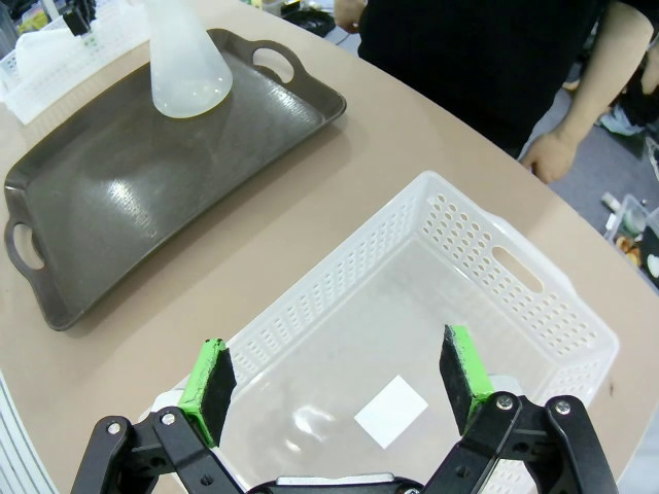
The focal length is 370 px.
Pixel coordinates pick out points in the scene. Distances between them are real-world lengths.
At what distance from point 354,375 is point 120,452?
0.772 ft

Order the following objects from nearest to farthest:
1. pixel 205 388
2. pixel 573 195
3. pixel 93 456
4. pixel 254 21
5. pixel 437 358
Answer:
pixel 93 456
pixel 205 388
pixel 437 358
pixel 254 21
pixel 573 195

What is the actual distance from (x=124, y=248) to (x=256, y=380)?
0.191 m

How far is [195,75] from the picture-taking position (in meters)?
0.375

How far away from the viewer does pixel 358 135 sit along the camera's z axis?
1.323 feet

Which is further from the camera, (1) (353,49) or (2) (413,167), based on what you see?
(1) (353,49)

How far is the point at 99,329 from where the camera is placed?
308mm

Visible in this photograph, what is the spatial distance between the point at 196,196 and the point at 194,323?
134 millimetres

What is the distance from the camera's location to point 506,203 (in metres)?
0.367

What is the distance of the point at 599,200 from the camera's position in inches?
58.32

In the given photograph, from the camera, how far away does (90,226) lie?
352 mm

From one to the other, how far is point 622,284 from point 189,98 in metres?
0.541

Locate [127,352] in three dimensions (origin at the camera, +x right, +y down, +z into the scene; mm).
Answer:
(-186, 86, 300)

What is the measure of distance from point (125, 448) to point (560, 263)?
15.43 inches

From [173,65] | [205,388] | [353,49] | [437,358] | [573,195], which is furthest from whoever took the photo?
[353,49]

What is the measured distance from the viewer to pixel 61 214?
1.181 feet

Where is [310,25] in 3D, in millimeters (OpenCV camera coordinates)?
(-114, -1321, 1838)

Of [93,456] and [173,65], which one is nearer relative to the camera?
[93,456]

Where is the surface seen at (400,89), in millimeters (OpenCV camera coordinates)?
(89, -216, 440)

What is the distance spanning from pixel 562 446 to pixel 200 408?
0.320ft

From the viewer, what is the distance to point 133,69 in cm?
47.4

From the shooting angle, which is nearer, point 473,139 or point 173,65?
point 173,65

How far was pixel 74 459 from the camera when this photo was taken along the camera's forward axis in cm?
25.2
